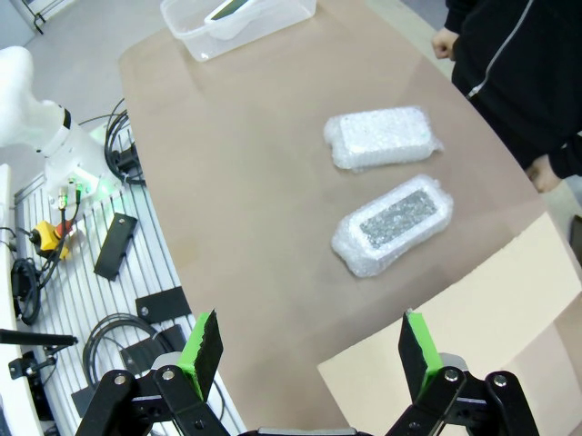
what's the gap in depth from the dark speckled panel seen at [396, 222] to pixel [356, 72]
Answer in mm. Tell me briefly. Estimated 156 millimeters.
The dark speckled panel seen at [396, 222] is how far from pixel [92, 271], in mm? Tell me briefly. Best guess: 654 millimeters.
Straight-line distance, pixel [175, 282] to pixel [474, 68], in mm? Tell me briefly. Approximately 751 millimeters.
Tell me the distance between pixel [275, 104] and pixel [359, 401]. Answer in mm. Tell me briefly. Roughly 489 millimeters in a straight line.
